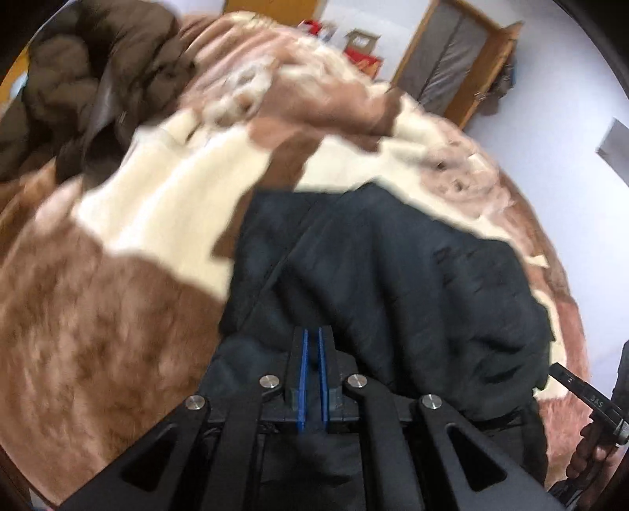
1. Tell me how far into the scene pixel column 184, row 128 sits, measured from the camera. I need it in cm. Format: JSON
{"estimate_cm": 29.9}
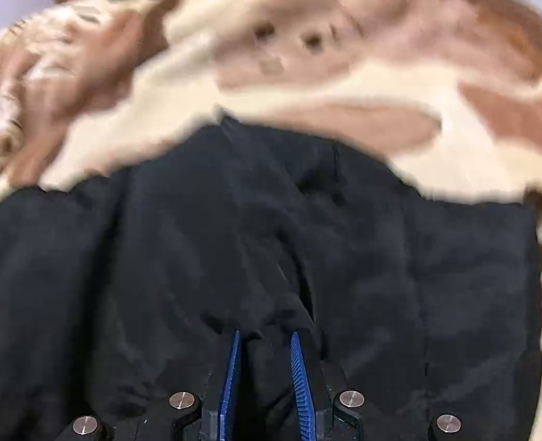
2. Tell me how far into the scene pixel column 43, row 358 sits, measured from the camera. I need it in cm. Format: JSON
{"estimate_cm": 11.1}
